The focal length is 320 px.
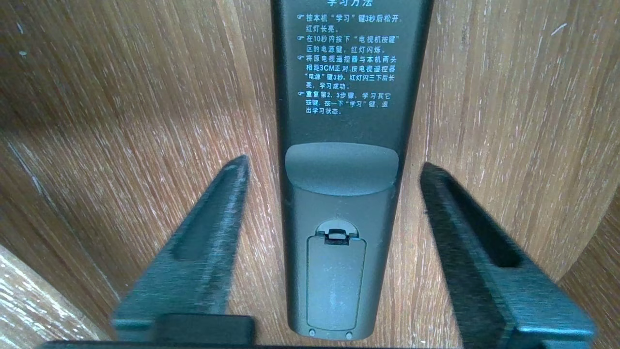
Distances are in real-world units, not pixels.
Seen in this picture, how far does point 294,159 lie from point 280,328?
14.5cm

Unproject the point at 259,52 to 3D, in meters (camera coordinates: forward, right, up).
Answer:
(0.114, -0.019, 0.046)

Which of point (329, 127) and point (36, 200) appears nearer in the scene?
point (329, 127)

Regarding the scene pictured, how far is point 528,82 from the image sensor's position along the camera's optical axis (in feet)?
0.376

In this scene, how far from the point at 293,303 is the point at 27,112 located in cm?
13.4

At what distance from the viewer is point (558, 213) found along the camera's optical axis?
0.143 meters

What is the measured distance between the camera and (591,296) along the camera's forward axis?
14.6 centimetres

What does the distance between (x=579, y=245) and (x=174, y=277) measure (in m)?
0.180

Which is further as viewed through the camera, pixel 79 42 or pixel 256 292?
pixel 256 292

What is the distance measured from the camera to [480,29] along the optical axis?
10.7 centimetres

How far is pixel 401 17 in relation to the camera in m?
0.080

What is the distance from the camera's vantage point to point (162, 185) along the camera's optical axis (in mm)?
146

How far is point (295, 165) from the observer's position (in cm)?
9.9

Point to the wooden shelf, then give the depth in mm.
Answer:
[121,96], 124 mm

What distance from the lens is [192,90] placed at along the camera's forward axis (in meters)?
0.123

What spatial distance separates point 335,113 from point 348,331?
90 millimetres

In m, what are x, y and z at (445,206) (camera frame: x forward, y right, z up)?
(0.092, 0.039, -0.008)
